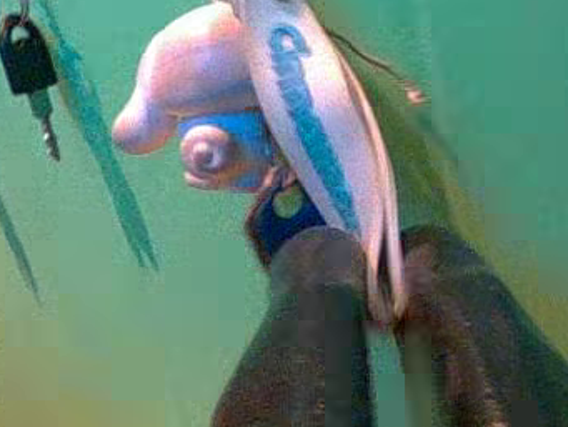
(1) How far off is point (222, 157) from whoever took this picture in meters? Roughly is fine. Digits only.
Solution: 0.13
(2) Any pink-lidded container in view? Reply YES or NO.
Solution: NO
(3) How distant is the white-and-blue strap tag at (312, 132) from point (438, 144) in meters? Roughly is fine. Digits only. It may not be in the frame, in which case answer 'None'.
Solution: 0.03
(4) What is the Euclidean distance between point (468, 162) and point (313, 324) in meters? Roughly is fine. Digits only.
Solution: 0.06
